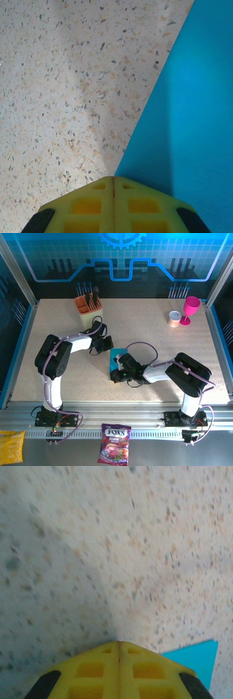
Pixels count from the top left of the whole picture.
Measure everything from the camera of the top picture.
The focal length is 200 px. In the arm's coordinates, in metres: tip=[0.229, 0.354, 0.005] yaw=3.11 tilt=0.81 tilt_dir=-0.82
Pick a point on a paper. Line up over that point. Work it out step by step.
Paper: pixel (217, 92)
Where the gripper would land: (119, 185)
Offset right in the image ≈ 0.046 m
Offset up in the image ≈ 0.039 m
Image right, in the arm's axes = (cos(yaw), sin(yaw)) = (cos(3.11), sin(3.11)) = (-1.000, 0.032)
Image up, in the arm's axes = (-sin(yaw), cos(yaw)) = (-0.032, -1.000)
Move = offset right × image right + offset up × image up = 0.046 × (-1.000, 0.032) + 0.039 × (-0.032, -1.000) = (-0.047, -0.038) m
Goal = tip + move = (0.229, 0.354) + (-0.047, -0.038) = (0.182, 0.316) m
Distance to move = √((-0.047)² + (-0.038)²) = 0.060 m
Already lined up (within 0.02 m)? 0.060 ≥ 0.02, so no
